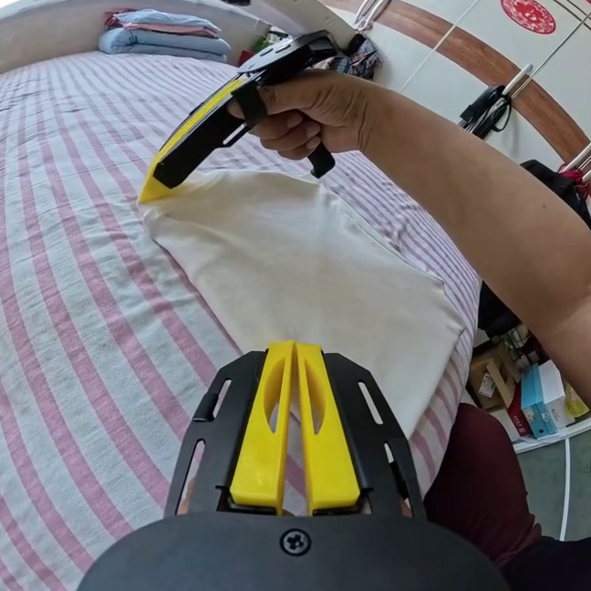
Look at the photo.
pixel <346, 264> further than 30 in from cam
no
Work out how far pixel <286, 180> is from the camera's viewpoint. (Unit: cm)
about 40.8 cm
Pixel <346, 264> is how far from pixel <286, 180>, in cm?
about 17.0 cm
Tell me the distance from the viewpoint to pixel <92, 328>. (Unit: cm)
about 19.3 cm
